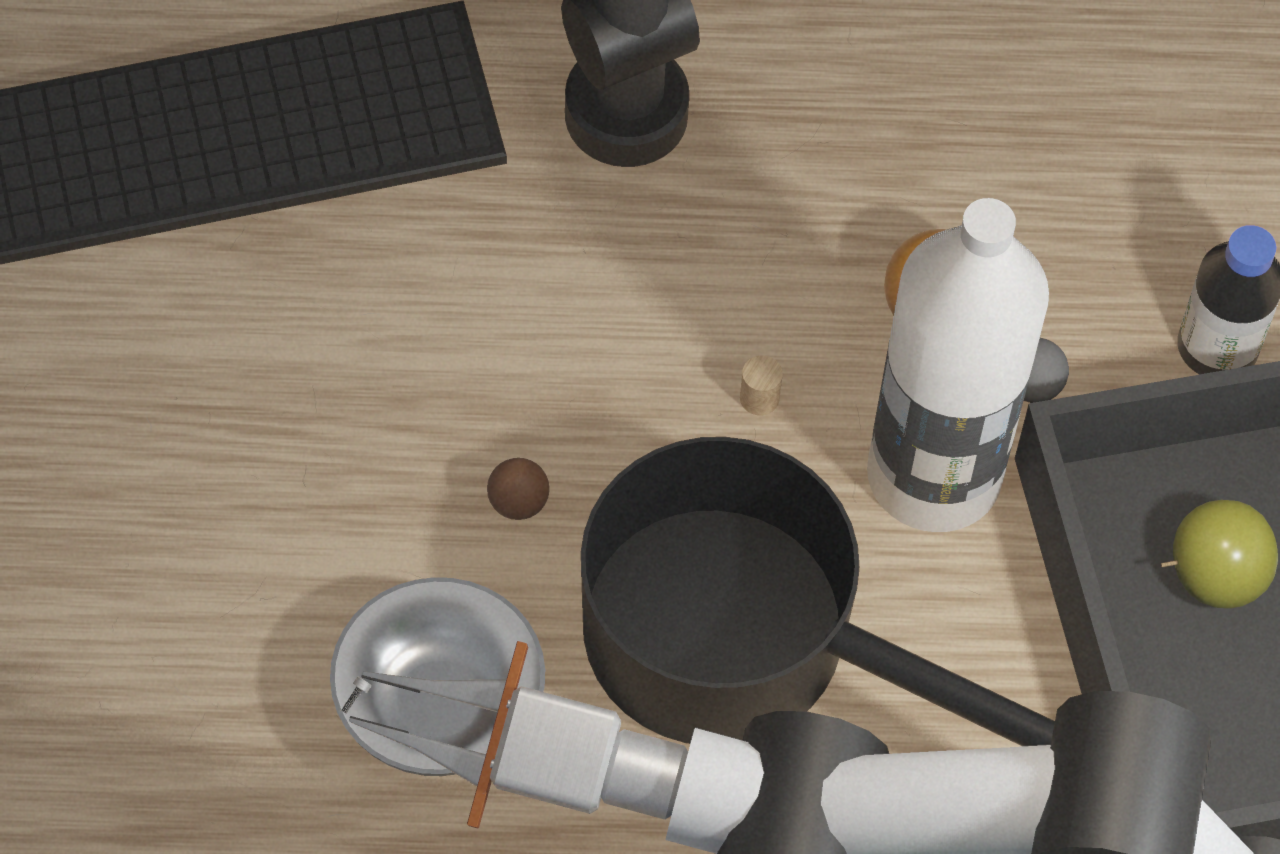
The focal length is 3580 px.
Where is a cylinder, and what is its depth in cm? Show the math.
Position in the image: (761, 385)
Edges: (758, 414), (764, 356)
Size in the image = √((764 − 758)² + (414 − 356)²) = 58 px
Physical size ≈ 3.9 cm
Depth = focal length × physical size ÷ size in the image = 3580 × 3.9 ÷ 58 = 240.7 cm
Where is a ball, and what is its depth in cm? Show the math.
Position in the image: (518, 488)
Edges: (487, 489), (548, 489)
Size in the image = 548 − 487 = 61 px
Physical size ≈ 3.9 cm
Depth = focal length × physical size ÷ size in the image = 3580 × 3.9 ÷ 61 = 228.9 cm
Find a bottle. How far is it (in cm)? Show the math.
Position in the image: (956, 371)
Edges: (888, 347), (1027, 381)
Size in the image = √((1027 − 888)² + (381 − 347)²) = 143 px
Physical size ≈ 8.6 cm
Depth = focal length × physical size ÷ size in the image = 3580 × 8.6 ÷ 143 = 215.3 cm
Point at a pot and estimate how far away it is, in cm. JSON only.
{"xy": [741, 597], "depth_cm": 226.5}
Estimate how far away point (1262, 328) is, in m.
2.303
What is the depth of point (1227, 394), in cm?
227.7
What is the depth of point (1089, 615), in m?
2.188
